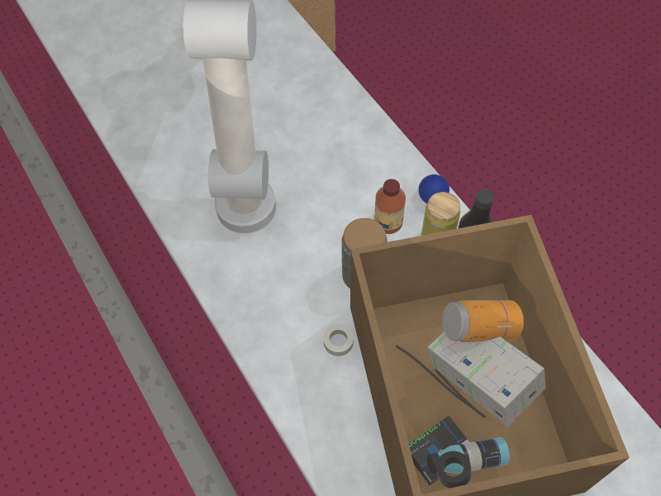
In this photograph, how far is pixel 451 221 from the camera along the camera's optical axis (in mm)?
1346

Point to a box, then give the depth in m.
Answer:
(490, 374), 1.149 m

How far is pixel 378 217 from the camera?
1426 millimetres

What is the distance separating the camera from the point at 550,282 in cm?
115.7

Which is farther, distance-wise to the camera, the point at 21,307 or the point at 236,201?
the point at 21,307

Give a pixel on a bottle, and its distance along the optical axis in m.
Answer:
[390, 206], 1.381 m

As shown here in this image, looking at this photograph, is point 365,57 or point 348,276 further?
point 365,57

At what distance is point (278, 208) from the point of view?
149.4 centimetres

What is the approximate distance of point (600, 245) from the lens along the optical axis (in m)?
2.24

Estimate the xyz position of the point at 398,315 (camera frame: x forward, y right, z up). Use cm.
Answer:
(137.0, 12.4, -12.3)

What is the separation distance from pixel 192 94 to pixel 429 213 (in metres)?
0.63

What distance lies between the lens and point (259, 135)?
1.59 m

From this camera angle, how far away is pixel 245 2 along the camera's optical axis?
3.750 ft

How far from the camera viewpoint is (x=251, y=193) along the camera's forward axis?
1.36 meters

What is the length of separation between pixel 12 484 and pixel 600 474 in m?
1.50

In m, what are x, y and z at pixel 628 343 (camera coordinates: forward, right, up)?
(2.084, 0.828, -0.265)

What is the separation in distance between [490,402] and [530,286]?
22.3cm

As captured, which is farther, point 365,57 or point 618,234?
point 365,57

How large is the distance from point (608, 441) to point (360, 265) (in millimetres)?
438
